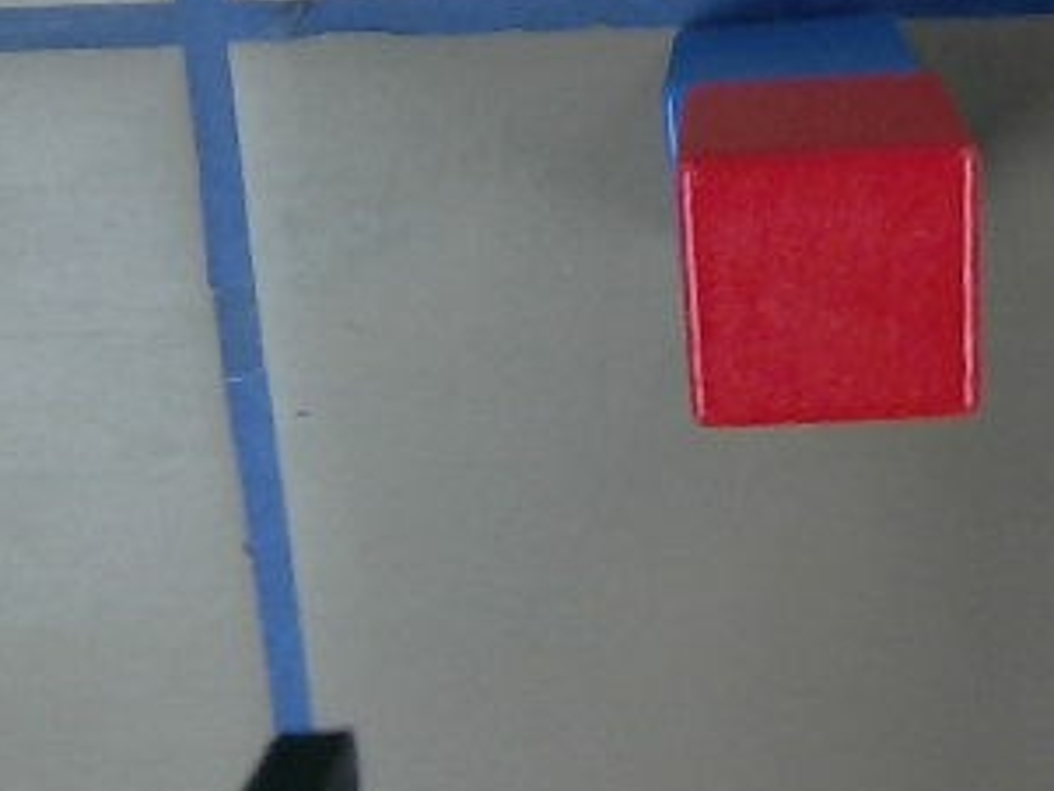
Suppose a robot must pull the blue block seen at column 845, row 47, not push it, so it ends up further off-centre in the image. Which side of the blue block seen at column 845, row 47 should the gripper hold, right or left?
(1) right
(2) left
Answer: (1) right
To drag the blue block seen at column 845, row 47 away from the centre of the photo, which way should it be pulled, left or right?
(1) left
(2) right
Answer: (2) right
